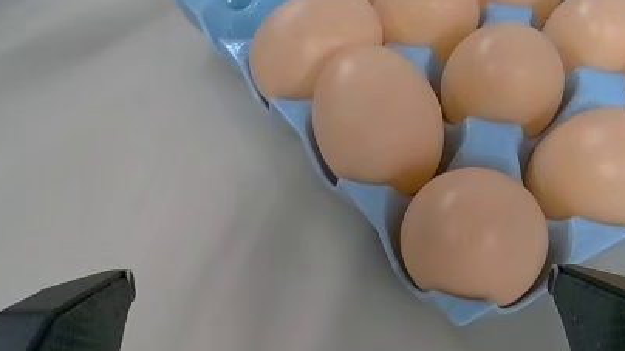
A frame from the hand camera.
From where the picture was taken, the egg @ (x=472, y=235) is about 159 mm away.
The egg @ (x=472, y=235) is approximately 39 mm in width.
